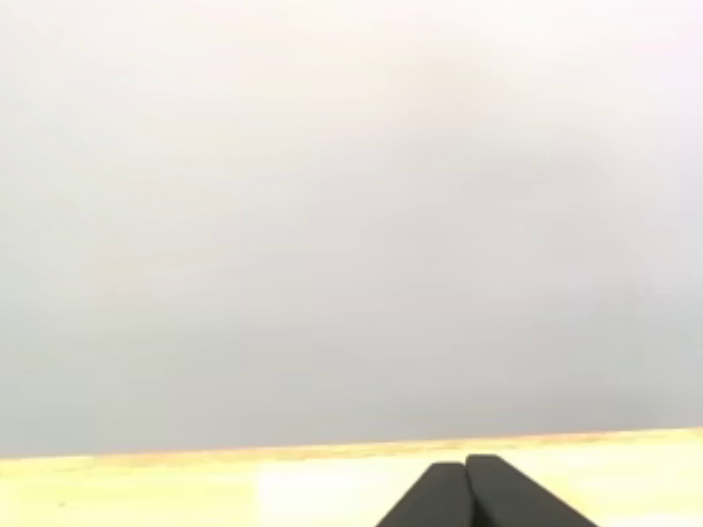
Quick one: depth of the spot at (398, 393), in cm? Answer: Approximately 108.9 cm.
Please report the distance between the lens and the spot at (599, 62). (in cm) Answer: It's 99.8 cm away.
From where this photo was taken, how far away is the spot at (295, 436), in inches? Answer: Maybe 42.9 in.
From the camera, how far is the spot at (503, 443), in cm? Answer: The depth is 52.4 cm.
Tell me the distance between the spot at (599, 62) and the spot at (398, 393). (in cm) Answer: Roughly 44.6 cm.
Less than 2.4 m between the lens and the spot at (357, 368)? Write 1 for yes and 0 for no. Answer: 1
